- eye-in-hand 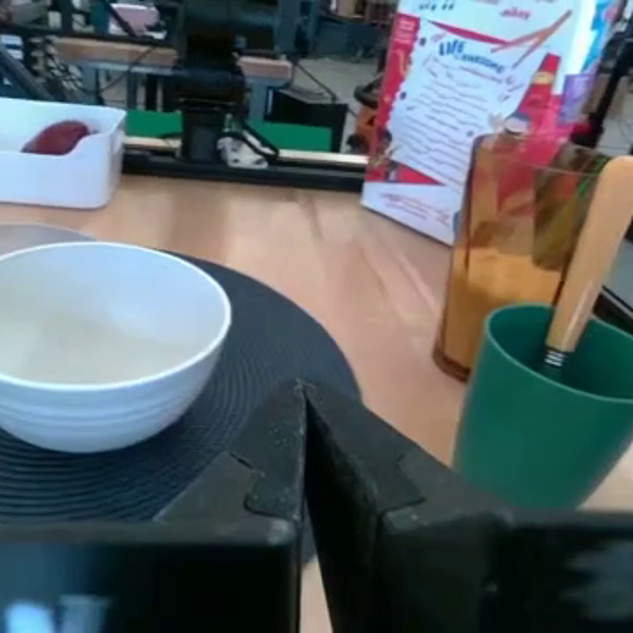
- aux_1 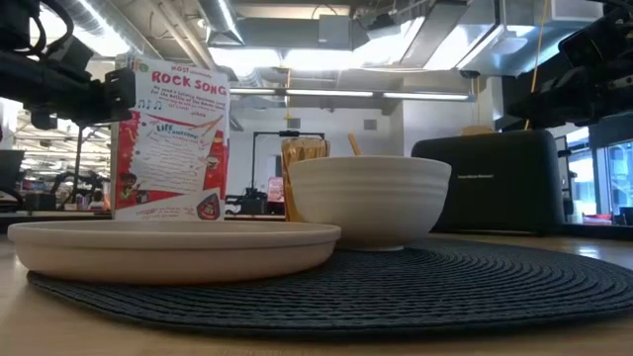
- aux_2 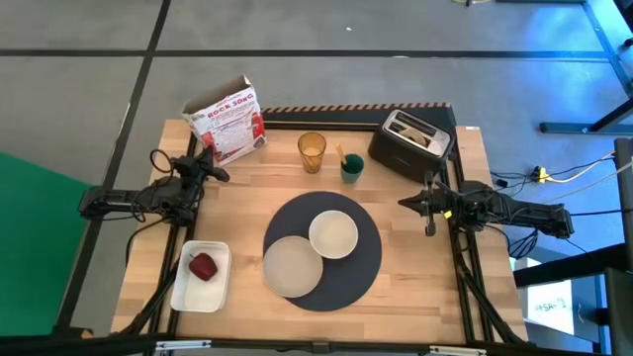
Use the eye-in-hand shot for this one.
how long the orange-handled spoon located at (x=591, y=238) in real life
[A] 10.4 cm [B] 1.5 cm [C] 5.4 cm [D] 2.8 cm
[A]
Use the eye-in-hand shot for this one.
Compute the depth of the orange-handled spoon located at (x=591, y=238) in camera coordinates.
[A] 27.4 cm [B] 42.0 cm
[A]
